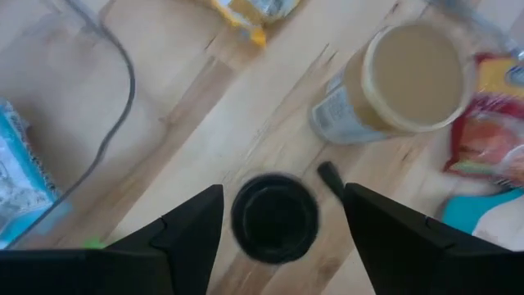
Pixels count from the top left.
Question: Please tell me the depth of the tan lid located at 409,78 as seen from the camera. Measure in centimeters. Just the number.
Answer: 13.2

Question: Looking at the picture, what's the actual width of the black lid located at 274,217? Measure in centimeters. Just the number.
Answer: 4.3

Question: How far away does the black lid located at 274,217 sit from the point where this was shot? Measure in centimeters. Just the number.
Answer: 12.7

